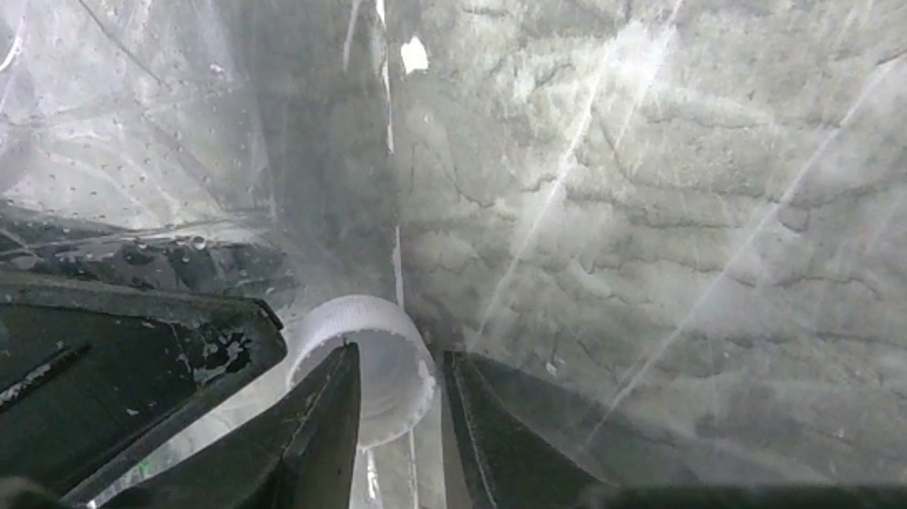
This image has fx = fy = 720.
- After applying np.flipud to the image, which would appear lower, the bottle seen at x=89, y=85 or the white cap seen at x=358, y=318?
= the bottle
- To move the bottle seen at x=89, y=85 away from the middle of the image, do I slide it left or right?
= left
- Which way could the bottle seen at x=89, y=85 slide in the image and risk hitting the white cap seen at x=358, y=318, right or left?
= right
